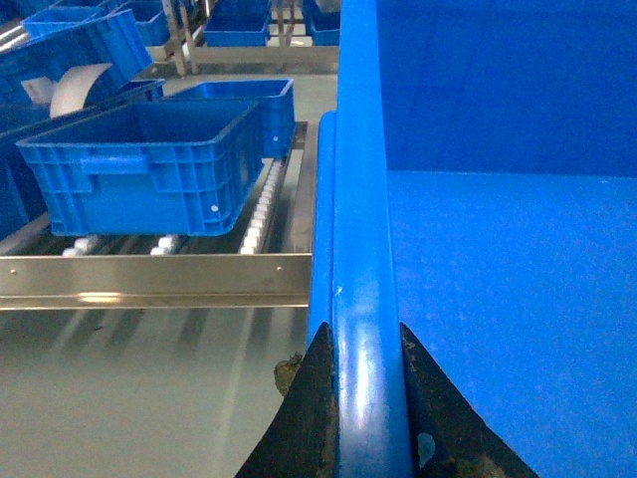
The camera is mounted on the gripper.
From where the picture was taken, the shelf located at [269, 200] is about 901 mm away.
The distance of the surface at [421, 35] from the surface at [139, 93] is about 1003 mm.
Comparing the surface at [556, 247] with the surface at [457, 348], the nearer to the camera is the surface at [457, 348].
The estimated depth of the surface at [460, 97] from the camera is 266 mm.
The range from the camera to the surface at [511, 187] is 314 mm.
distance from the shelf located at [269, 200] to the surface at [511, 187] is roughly 651 mm
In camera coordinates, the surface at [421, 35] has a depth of 226 mm.
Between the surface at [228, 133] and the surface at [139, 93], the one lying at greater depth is the surface at [139, 93].
